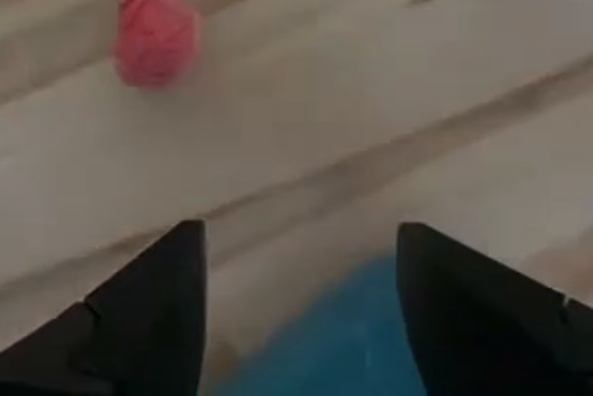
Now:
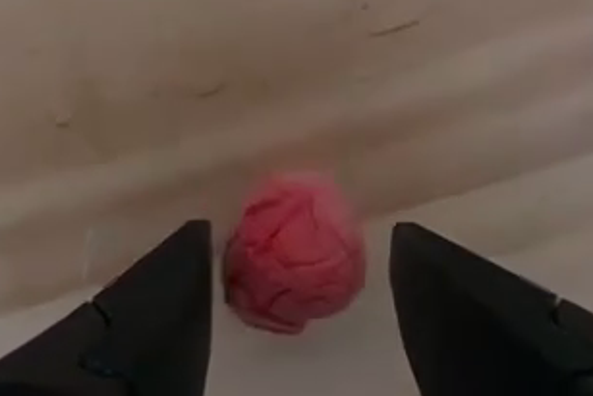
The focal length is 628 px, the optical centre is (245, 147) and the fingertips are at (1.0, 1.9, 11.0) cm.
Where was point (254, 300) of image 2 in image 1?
[128, 63]
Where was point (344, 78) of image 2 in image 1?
out of view
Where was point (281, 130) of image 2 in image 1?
out of view
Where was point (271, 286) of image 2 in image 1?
[138, 50]
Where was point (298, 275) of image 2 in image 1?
[154, 38]
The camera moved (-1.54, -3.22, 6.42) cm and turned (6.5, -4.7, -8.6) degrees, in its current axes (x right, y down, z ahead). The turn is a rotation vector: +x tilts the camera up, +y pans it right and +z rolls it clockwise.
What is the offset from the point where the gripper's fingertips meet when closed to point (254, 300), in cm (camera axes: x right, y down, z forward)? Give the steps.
Match in image 1: (128, 63)
Lens distortion: small
Corrected for the turn = (128, 63) rotated by (-6.5, 4.7, 8.6) degrees = (190, 123)
Parallax in y = 123 − 300 = -177 px
Pixels from centre = 123 − 147 = -24 px
Depth = (focal length × move down − pixels from centre × move ahead) / parallax = (628 × (-3.22) − (-24) × 6.42) / (-177) = (-2022.16 − (-154.08)) / (-177) = -1868.08 / (-177) = 10.6 cm
Right of the camera = (x − centre x) × depth / focal length = (254 − 245) × 10.6 / 628 = 0.2 cm
Down from the camera = (y − centre y) × depth / focal length = (300 − 147) × 10.6 / 628 = 2.6 cm
From the fingertips = (right, down, depth) − fingertips = (0.2, 2.6, 10.6) − (1.0, 1.9, 11.0) = (-0.8, 0.7, -0.4) cm
Between the fingers? yes
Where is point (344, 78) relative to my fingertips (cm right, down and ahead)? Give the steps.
Match in image 1: out of view, so can't triangulate
Depth ≈ 12.0 cm
Right of the camera = (x − centre x) × depth / focal length = (344 − 245) × 12.0 / 628 = 1.9 cm
Down from the camera = (y − centre y) × depth / focal length = (78 − 147) × 12.0 / 628 = -1.3 cm
From the fingertips = (right, down, depth) − fingertips = (1.9, -1.3, 12.0) − (1.0, 1.9, 11.0) = (0.9, -3.2, 1.0) cm
Between the fingers? no
